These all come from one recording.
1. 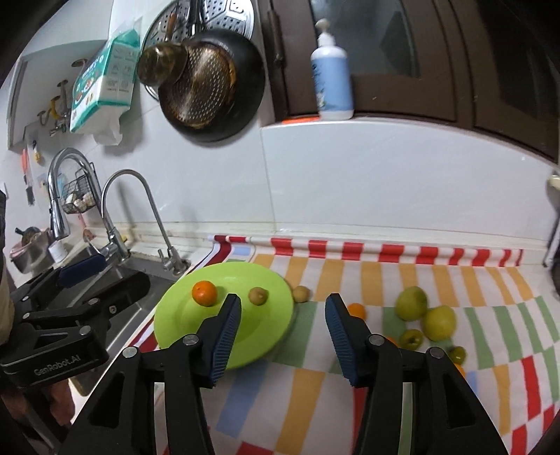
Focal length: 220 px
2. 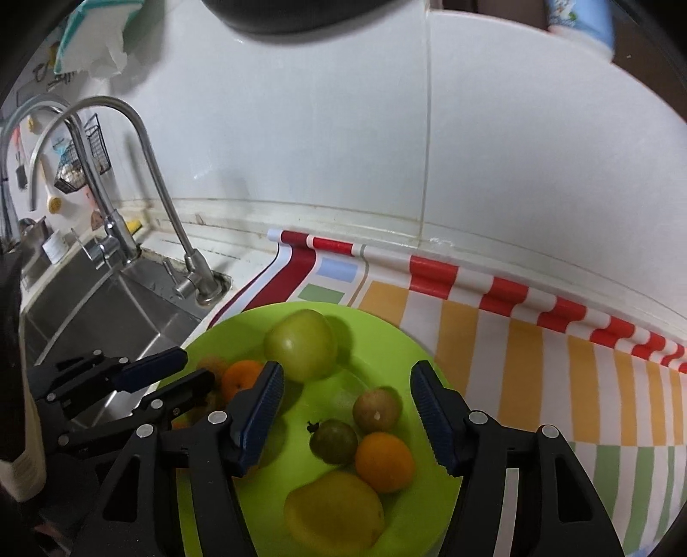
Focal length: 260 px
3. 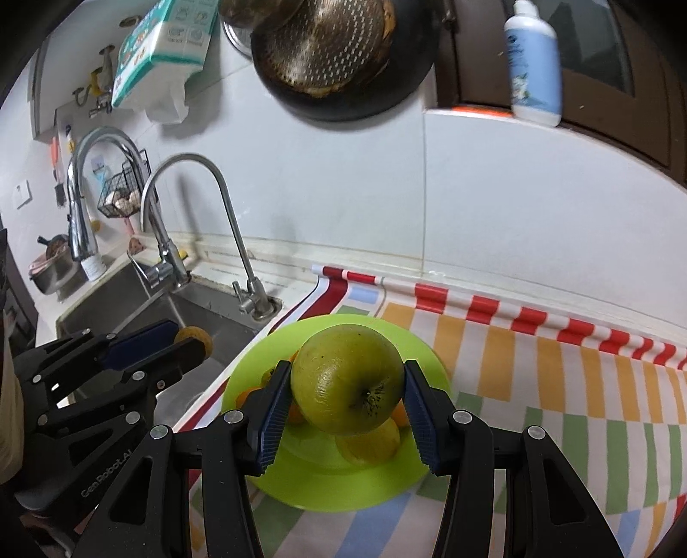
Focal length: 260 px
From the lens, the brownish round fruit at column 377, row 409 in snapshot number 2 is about 15 cm away.
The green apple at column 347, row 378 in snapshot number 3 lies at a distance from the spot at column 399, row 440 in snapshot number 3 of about 13 cm.
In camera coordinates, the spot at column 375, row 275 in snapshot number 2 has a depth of 26 cm.
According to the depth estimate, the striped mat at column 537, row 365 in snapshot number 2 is 18 cm from the camera.
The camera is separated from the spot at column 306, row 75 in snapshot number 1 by 32 cm.
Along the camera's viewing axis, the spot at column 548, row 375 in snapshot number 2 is 17 cm out.
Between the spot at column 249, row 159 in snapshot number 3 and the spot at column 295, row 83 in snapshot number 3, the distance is 17 cm.
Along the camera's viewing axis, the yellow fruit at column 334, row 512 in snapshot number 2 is 9 cm out.
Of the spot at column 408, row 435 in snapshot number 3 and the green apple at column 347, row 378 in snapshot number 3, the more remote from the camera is the spot at column 408, row 435 in snapshot number 3.
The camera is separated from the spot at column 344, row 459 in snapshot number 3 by 19 cm.
